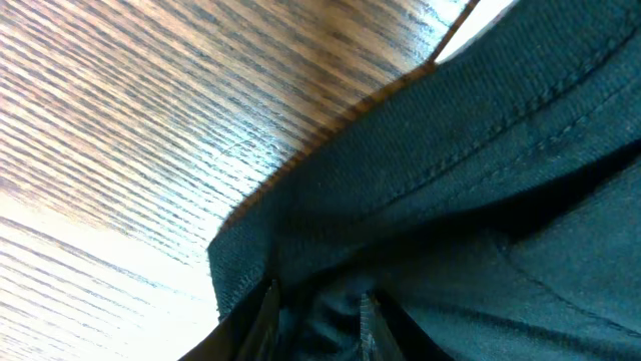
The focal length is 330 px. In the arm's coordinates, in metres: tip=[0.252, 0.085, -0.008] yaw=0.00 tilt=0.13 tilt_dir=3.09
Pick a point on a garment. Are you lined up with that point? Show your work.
Garment: at (462, 207)
Where the gripper would land: (318, 294)
Gap right in the picture ≈ 0.035 m
Gap up in the picture ≈ 0.032 m
Picture right, in the arm's axes = (cos(yaw), sin(yaw)) = (cos(0.00), sin(0.00)) = (1.000, 0.000)
Picture up, in the arm's axes = (-sin(yaw), cos(yaw)) = (0.000, 1.000)
Move = gap right · picture right + gap up · picture up = 0.035 · (1.000, 0.000) + 0.032 · (0.000, 1.000) = (0.035, 0.032) m
Goal = tip + move = (0.252, 0.085) + (0.035, 0.032) = (0.287, 0.117) m
Length of the move = √(0.035² + 0.032²) = 0.047 m
Lined up (within 0.02 m)? 0.047 ≥ 0.02, so no
